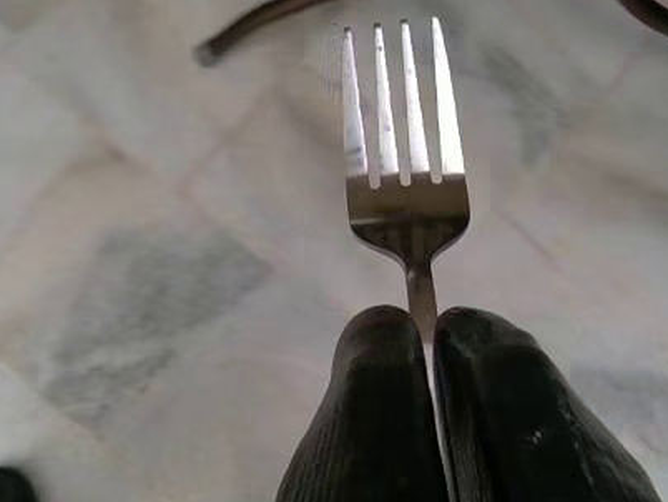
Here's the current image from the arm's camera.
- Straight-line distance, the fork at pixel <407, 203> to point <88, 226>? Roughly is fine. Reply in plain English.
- Point <88, 226> lies at a distance from the fork at pixel <407, 203> of about 27 in.
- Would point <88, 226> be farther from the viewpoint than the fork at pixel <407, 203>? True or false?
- true
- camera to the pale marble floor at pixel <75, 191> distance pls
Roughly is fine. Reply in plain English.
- The camera depth at the pale marble floor at pixel <75, 191> is 30 in.
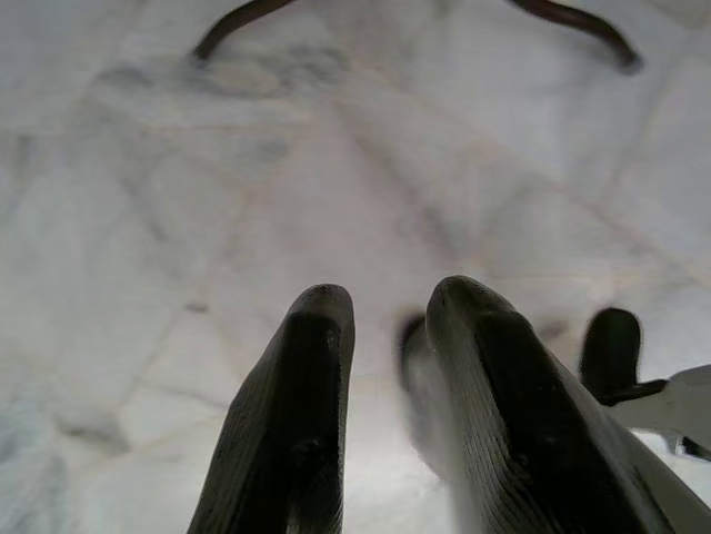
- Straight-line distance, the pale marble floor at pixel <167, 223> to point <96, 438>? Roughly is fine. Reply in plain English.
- Point <96, 438> lies at a distance from the pale marble floor at pixel <167, 223> of about 13 in.
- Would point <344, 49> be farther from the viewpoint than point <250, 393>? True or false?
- true
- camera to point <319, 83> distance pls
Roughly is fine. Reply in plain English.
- The camera depth at point <319, 83> is 27 in.
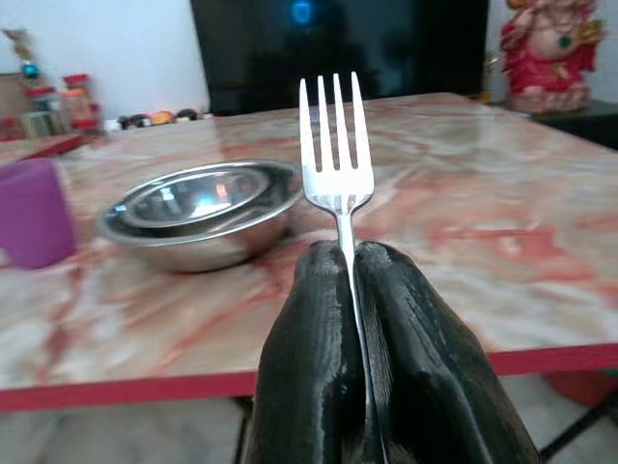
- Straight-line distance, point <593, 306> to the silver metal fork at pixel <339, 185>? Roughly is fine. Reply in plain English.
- The silver metal fork at pixel <339, 185> lies at a distance from point <593, 306> of about 7 in.
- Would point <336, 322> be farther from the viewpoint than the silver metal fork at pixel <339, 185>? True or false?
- false
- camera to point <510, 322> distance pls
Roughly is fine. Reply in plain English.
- The camera depth at point <510, 322> is 9 in.
